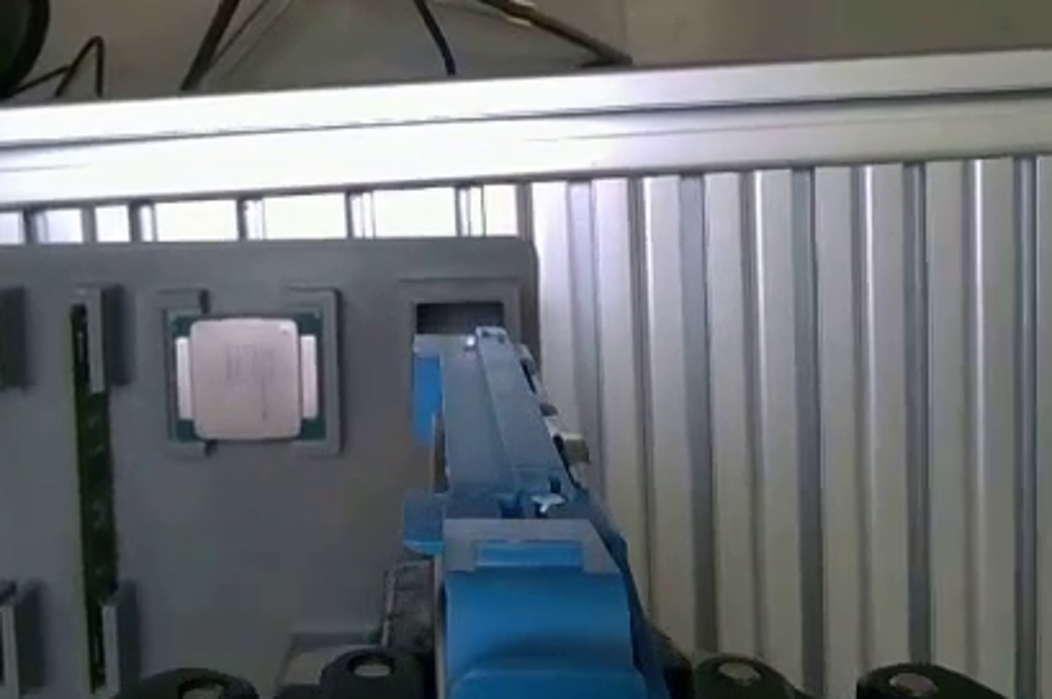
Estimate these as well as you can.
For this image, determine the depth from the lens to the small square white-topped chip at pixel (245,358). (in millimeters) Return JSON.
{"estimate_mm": 349}
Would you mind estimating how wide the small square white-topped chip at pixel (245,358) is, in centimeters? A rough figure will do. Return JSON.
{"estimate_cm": 4}
